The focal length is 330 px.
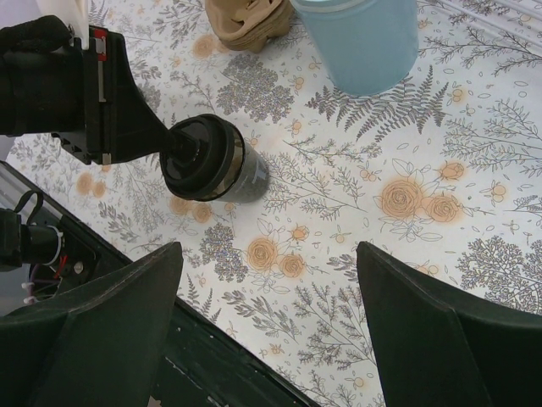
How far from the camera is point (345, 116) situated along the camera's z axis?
39.0cm

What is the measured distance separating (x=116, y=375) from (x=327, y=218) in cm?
31.2

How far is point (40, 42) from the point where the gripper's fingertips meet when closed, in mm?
214

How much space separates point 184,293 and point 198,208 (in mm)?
116

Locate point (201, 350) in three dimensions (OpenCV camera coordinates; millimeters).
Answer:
(-89, 182, 422)

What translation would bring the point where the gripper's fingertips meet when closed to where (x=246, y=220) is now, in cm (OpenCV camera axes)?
(-3.1, -0.3, 27.4)

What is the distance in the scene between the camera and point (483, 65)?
33.8cm

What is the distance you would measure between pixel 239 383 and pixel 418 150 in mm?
334

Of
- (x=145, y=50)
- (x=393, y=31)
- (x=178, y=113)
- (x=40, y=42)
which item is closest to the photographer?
(x=40, y=42)

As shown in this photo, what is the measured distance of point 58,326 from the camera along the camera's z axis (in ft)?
0.209

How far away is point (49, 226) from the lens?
54.8 centimetres

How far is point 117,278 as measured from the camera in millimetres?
98

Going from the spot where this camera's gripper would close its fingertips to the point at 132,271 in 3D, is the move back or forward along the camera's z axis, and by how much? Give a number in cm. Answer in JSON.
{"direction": "back", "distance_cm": 4.5}

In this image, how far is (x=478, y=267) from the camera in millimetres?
312

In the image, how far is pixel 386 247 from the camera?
349 millimetres

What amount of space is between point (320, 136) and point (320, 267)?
0.155 metres

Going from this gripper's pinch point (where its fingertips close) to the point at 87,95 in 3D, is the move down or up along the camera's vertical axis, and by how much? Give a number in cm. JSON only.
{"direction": "up", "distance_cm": 9.8}

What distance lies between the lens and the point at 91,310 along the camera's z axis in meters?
0.075

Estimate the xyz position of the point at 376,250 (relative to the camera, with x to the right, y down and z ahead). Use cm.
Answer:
(4.1, 1.7, 12.8)

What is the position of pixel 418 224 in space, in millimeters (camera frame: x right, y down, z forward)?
(151, 17, 339)

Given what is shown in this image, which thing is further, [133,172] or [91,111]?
[133,172]

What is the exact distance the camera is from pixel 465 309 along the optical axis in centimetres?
7.5

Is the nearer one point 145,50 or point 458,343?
point 458,343

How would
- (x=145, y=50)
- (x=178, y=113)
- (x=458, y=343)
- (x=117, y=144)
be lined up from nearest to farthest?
1. (x=458, y=343)
2. (x=117, y=144)
3. (x=178, y=113)
4. (x=145, y=50)

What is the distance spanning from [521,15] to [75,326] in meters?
0.448

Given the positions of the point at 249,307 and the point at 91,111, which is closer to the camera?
the point at 91,111

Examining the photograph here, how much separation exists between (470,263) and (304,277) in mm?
168
